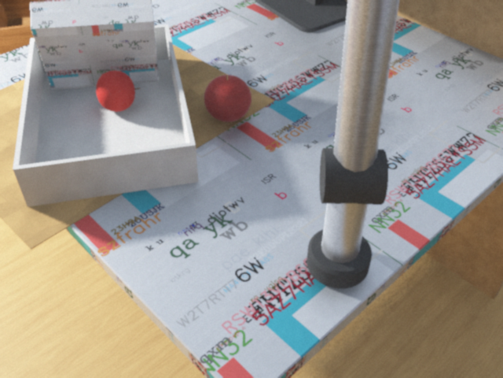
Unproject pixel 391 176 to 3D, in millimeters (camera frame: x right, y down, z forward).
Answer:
(223, -19, 902)

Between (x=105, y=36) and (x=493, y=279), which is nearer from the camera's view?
(x=105, y=36)

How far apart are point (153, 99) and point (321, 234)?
0.45 meters

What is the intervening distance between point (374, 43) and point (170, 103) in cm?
55.8

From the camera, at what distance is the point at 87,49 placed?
38.48 inches

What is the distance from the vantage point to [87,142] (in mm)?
957

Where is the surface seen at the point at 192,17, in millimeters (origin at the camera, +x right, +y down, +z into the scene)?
(-135, -390, 1290)

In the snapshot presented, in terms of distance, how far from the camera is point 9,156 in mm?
935

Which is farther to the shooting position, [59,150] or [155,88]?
[155,88]

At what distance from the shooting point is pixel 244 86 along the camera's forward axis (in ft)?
3.17

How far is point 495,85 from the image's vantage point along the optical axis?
3.579ft

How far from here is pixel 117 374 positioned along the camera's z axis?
1350 millimetres

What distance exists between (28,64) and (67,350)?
28.99 inches

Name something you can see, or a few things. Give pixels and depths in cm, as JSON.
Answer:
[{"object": "box", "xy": [94, 40], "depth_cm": 96.2}]

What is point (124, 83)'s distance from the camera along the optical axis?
97.7cm

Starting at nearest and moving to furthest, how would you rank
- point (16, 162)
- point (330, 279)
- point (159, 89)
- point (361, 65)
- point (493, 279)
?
point (361, 65), point (330, 279), point (16, 162), point (159, 89), point (493, 279)

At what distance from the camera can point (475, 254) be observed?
1.48 metres

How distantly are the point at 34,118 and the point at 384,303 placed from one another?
0.99 meters
